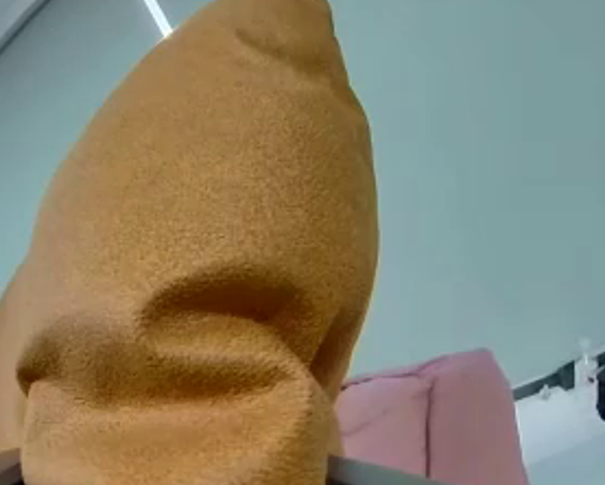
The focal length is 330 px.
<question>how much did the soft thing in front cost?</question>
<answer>i can't tell its price from a photo.</answer>
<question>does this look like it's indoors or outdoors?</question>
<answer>indoors, by the look of it</answer>
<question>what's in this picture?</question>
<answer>a big mustard-coloured cushion-like thing fills much of the view, with a pink padded item behind it and a pale blue-green background.</answer>
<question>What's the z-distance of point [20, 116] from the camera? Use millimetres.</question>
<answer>roughly 1018mm</answer>
